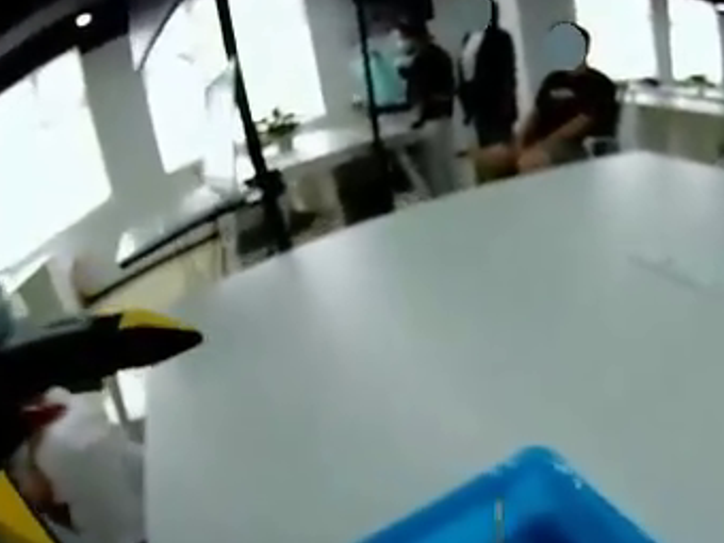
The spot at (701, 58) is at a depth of 450.8 centimeters.
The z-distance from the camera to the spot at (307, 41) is 395.0 centimeters.
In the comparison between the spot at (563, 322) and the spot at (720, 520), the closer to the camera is the spot at (720, 520).
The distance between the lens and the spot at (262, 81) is 396.3 centimeters.
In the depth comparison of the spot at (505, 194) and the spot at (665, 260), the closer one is the spot at (665, 260).
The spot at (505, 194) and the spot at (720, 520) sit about 71.9 centimeters from each other.
